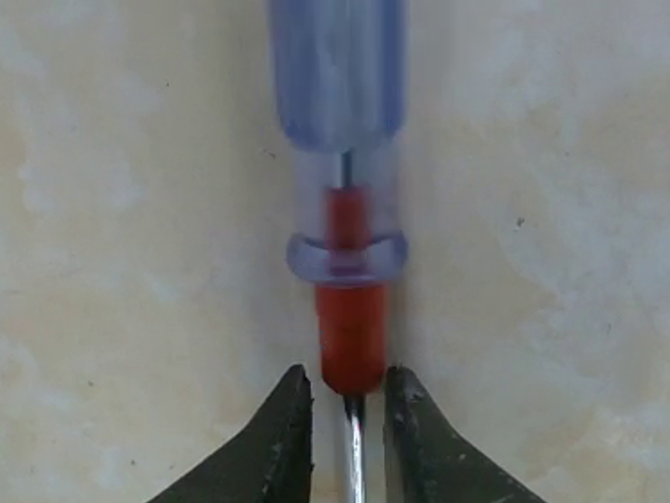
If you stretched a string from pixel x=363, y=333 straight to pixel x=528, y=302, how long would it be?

30mm

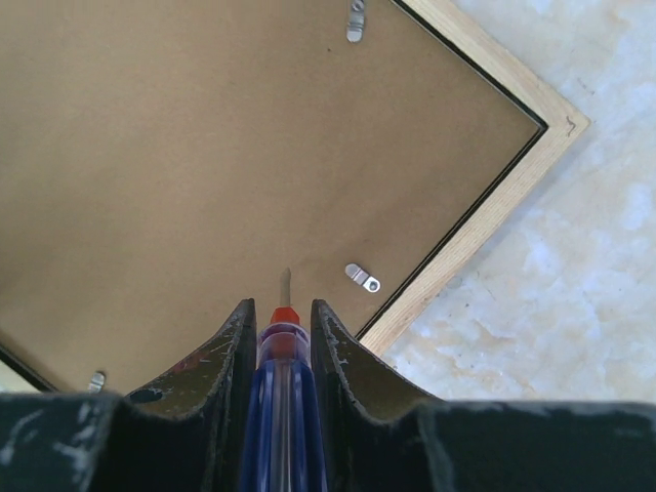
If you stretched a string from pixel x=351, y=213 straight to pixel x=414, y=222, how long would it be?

37mm

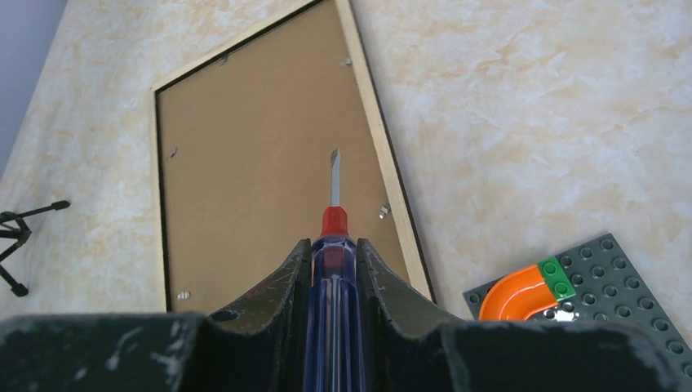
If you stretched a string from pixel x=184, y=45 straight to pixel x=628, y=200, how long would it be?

609mm

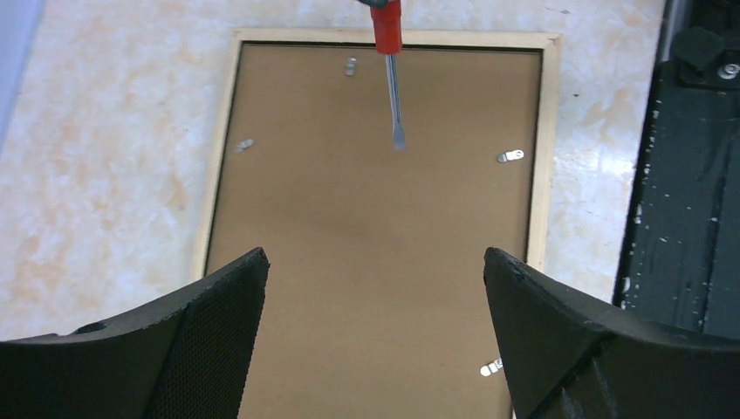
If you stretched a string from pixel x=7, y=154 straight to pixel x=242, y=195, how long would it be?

325mm

